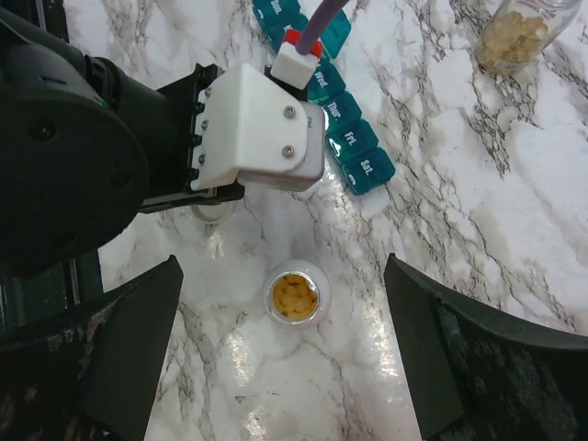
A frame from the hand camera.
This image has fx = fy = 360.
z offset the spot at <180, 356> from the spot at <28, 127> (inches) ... 9.0
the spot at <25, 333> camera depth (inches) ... 3.1
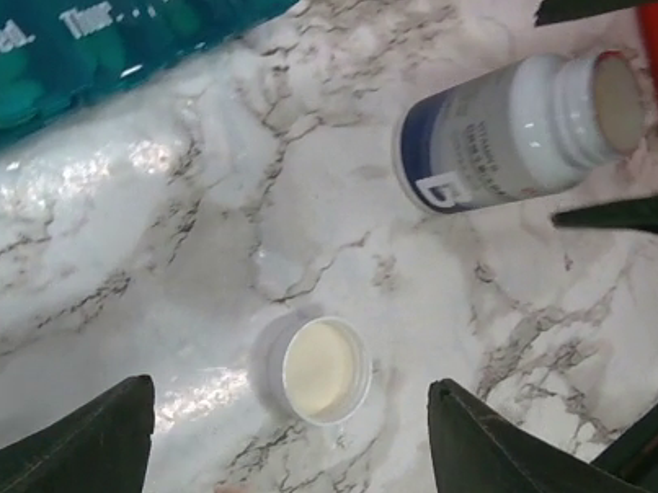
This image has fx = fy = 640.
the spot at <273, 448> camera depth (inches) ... 8.8
